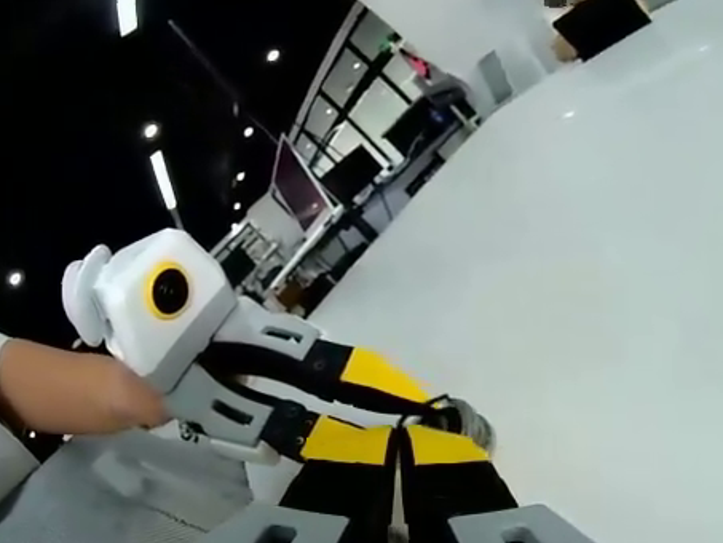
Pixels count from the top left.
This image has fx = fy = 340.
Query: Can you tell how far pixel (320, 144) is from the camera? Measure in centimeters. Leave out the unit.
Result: 420.6
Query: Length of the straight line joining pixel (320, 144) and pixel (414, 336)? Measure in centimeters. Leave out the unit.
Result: 433.6
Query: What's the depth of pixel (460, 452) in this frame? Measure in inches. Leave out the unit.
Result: 3.2
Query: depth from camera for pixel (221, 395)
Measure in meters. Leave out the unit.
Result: 0.152
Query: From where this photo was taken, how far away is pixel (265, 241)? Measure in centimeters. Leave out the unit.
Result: 439.5
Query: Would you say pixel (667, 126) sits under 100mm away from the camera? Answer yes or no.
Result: no
